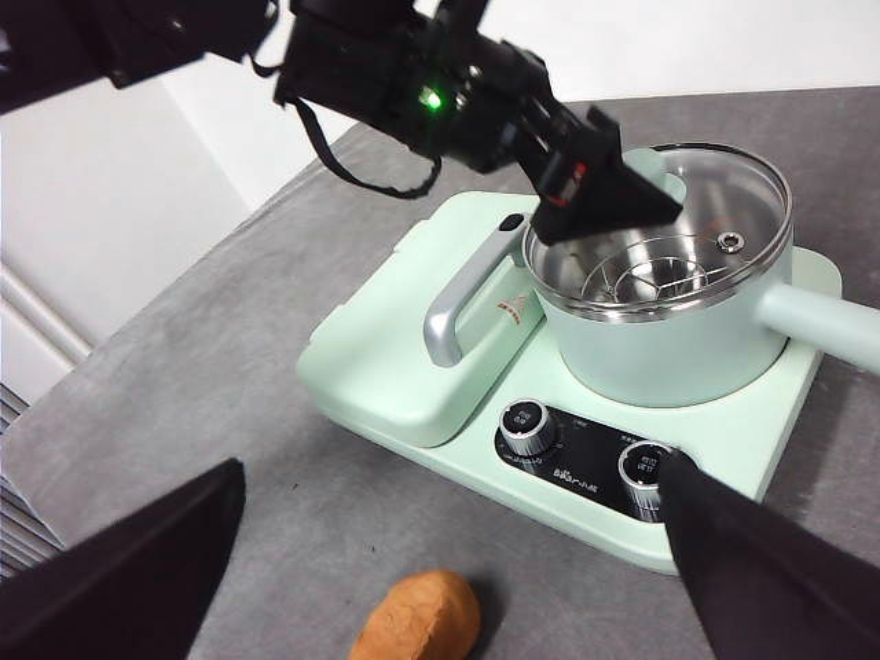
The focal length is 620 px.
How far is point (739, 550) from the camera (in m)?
0.092
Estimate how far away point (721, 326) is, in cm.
34.2
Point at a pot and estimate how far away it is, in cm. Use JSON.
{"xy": [670, 315], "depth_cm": 33.6}
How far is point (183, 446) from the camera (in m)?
0.636
